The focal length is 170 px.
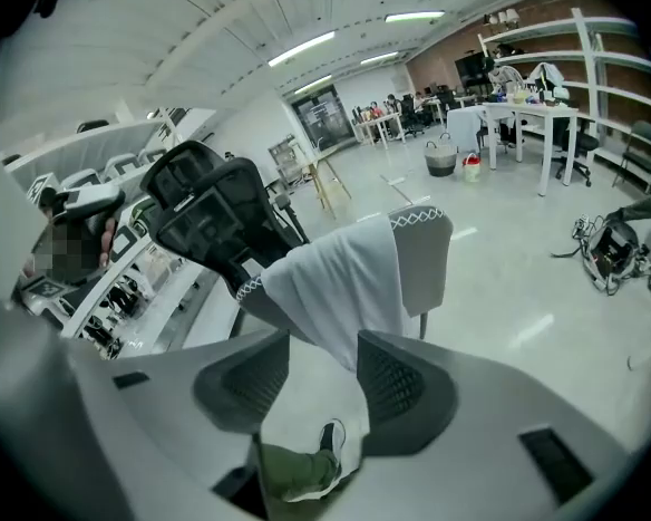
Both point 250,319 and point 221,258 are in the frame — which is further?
point 250,319

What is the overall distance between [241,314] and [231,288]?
0.820 metres

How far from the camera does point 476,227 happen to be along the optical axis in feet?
3.374

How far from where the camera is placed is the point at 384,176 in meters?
2.349

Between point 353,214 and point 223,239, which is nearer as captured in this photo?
point 223,239

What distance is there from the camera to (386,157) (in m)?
2.987

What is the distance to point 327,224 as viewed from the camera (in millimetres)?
2030

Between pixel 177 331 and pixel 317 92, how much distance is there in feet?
20.545

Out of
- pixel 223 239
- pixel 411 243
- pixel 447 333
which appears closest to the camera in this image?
pixel 411 243

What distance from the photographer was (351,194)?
7.780ft

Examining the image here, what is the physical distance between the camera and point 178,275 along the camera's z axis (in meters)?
1.266

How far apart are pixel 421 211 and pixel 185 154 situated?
0.696 m

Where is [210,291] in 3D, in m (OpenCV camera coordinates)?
(-1.334, 0.379, 1.712)

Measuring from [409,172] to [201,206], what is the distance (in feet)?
8.438

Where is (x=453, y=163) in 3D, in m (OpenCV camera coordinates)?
(1.507, -1.111, 1.499)

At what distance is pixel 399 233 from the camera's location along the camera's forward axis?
16.2 cm

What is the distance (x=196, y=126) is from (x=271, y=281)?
4.952 meters

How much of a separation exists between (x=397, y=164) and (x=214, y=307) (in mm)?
3318

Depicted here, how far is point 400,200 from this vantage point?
171.2 cm

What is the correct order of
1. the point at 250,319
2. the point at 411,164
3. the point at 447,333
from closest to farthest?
the point at 447,333, the point at 250,319, the point at 411,164

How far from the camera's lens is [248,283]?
194 mm

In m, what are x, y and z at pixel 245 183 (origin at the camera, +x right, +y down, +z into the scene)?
(-0.294, -0.280, 0.543)

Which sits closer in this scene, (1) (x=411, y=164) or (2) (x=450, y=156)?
(2) (x=450, y=156)
